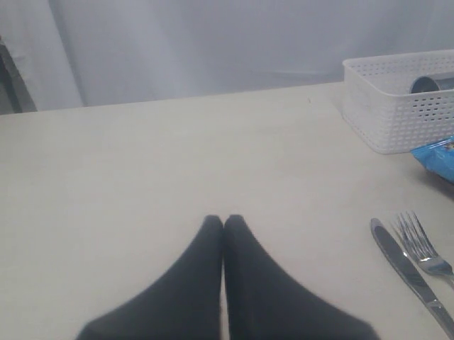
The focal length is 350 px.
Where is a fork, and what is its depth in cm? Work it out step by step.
Pixel: (410, 231)
Opposite edges: (398, 214), (440, 276)
Size in pixels = sqrt((440 - 398)^2 + (276 - 214)^2) = 75 px
Physical size ≈ 7.6 cm
Distance from the camera = focal length * physical size / size in pixels = 350 * 7.6 / 75 = 35.5 cm
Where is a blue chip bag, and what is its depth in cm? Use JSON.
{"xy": [435, 156], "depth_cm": 38.9}
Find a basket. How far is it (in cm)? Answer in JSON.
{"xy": [394, 120], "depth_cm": 44.6}
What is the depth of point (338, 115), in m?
0.585
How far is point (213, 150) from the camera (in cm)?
51.6
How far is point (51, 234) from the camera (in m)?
0.394
